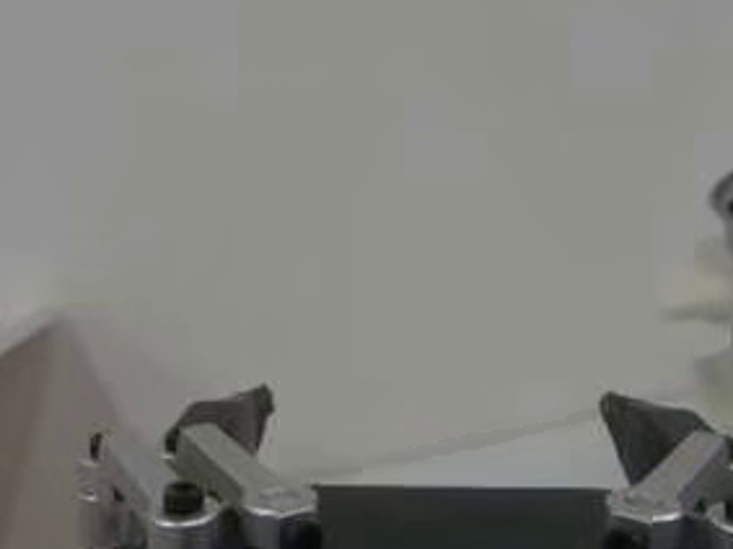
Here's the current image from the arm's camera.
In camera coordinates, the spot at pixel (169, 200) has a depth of 28.4 in.
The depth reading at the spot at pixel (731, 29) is 25.0 in.
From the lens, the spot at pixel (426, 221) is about 27.4 in away.
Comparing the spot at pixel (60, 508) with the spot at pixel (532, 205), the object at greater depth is the spot at pixel (60, 508).
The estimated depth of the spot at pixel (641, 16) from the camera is 25.3 in.
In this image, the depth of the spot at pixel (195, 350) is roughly 29.4 in.
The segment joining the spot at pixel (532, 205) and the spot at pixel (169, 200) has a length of 11.9 in.
